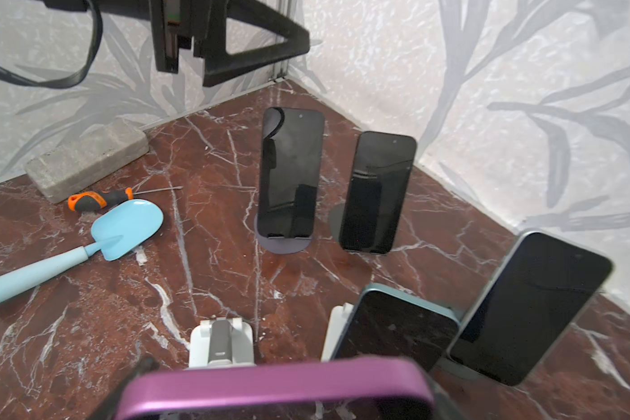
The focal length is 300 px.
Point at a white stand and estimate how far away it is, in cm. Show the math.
Position in the image: (221, 338)
Edges: (190, 344), (253, 341)
Size in pixels = √((253 - 190)² + (344 - 341)²) = 63 px
Real size ≈ 6.7 cm
Depth = focal length × real size / size in pixels = 300 × 6.7 / 63 = 31.9 cm
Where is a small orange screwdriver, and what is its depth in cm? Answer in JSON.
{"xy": [86, 201], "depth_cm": 41.4}
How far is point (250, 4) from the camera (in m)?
0.206
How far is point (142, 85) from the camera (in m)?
0.590
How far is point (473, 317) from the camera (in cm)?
29.2
